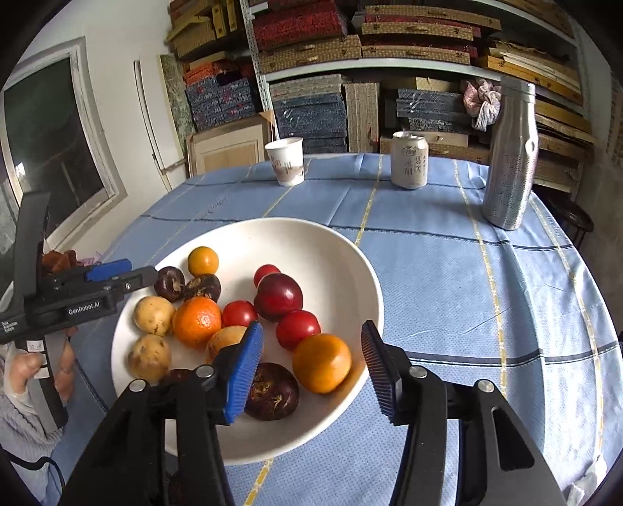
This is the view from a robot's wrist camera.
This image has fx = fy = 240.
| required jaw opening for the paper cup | 6.1 cm. |
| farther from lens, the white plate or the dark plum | The white plate. |
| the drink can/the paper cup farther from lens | The paper cup. |
